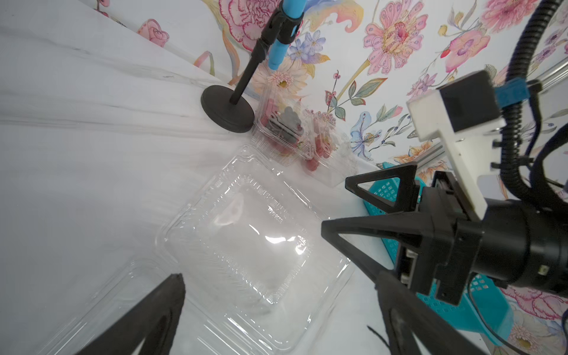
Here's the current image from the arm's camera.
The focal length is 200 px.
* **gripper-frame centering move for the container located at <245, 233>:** Left: 0.050 m, then down: 0.109 m.
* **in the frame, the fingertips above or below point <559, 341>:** Above.
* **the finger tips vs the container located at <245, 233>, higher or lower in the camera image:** Lower.
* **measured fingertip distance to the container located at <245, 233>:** 0.192 m.
